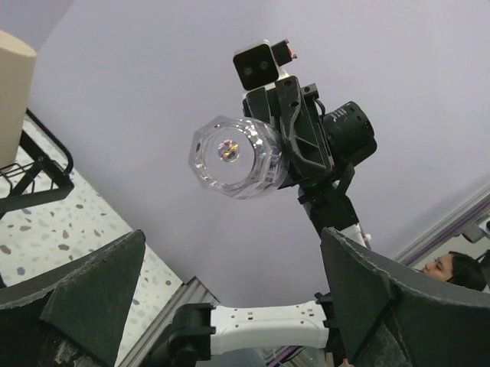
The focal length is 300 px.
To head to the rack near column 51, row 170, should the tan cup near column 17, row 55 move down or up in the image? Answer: down
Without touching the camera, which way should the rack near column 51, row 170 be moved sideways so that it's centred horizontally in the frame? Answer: right
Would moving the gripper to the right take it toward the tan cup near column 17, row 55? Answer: nope
